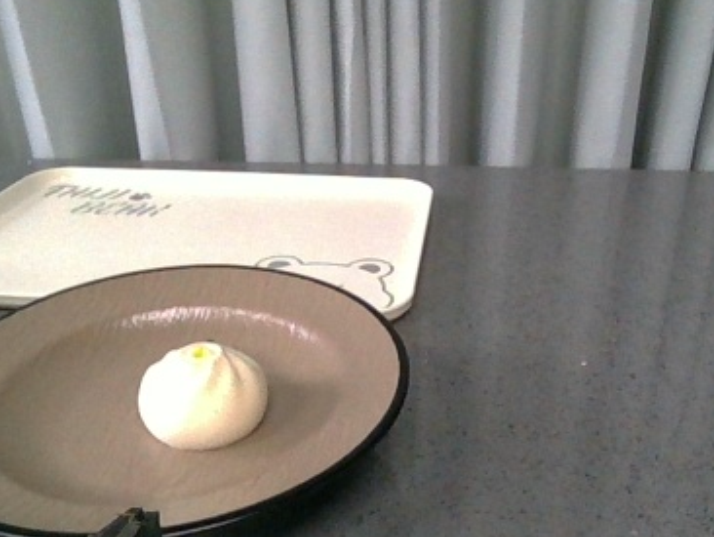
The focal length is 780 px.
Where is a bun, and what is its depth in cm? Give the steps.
Location: (205, 393)
Edges: (137, 396), (268, 396)
Size in the image = 268 - 137 = 131 px
True size ≈ 5.8 cm
Distance from the camera = focal length · true size / size in the image = 780 · 5.8 / 131 = 34.5 cm
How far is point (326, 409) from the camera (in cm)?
35.6
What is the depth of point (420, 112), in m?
0.772
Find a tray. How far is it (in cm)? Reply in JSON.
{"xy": [164, 233], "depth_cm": 62.4}
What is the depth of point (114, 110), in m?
0.813
